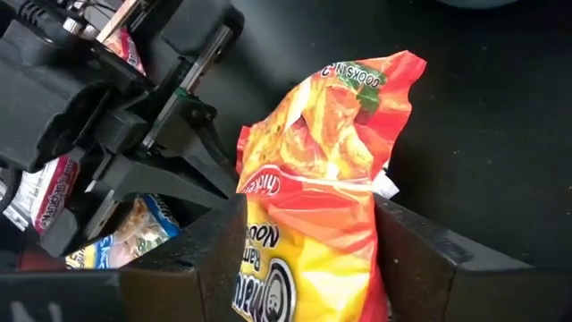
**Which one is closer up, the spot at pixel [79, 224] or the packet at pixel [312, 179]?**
the packet at pixel [312, 179]

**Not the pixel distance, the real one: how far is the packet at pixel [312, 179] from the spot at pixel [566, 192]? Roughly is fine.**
97 mm

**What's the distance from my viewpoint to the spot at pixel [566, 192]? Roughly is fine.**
109 mm

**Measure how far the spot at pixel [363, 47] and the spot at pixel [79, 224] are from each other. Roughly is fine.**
204 mm

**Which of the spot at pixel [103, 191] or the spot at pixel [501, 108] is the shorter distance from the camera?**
the spot at pixel [501, 108]

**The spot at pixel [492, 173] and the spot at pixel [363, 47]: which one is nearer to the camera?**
the spot at pixel [492, 173]

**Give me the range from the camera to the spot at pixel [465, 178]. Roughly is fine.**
129 mm

